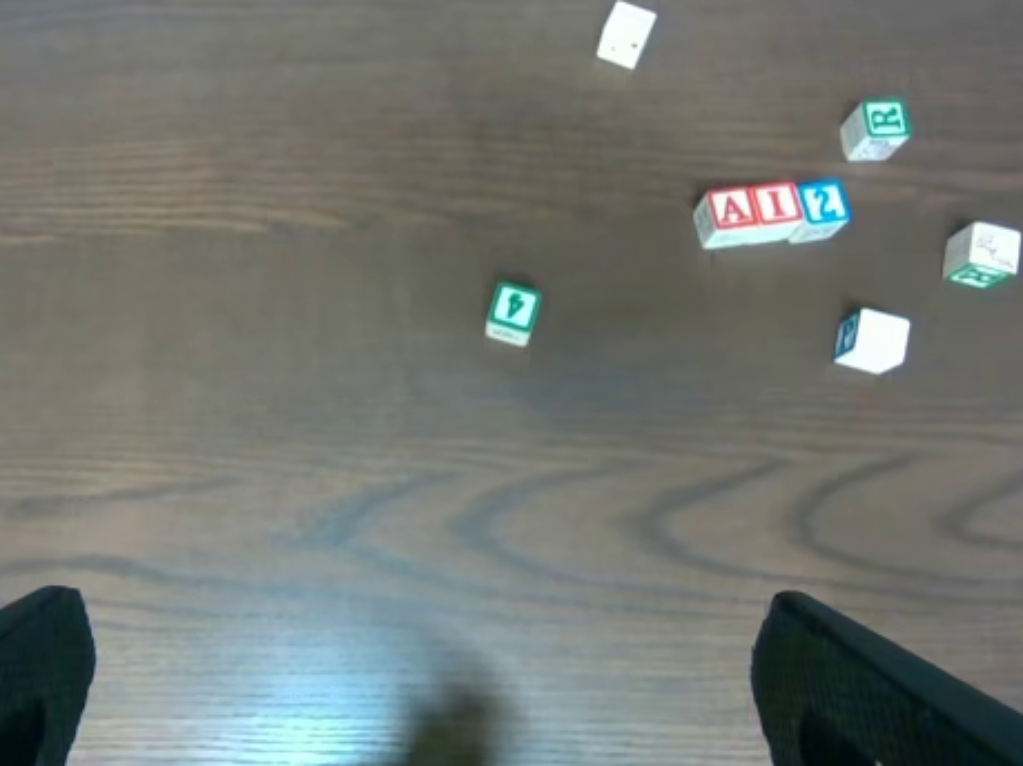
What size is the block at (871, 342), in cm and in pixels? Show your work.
Actual size ≈ 3.8 cm
Edges: (864, 371), (879, 313)
Size in the image = √((879 − 864)² + (371 − 313)²) = 60 px
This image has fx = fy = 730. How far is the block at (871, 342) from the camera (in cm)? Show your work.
Depth = focal length × actual size ÷ size in the image = 730 × 3.8 ÷ 60 = 46.2 cm
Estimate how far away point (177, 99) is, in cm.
56.5
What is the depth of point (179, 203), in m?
0.540
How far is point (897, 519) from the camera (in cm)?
45.4
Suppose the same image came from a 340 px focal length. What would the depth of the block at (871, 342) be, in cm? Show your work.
Depth = focal length × actual size ÷ size in the image = 340 × 3.8 ÷ 60 = 21.5 cm
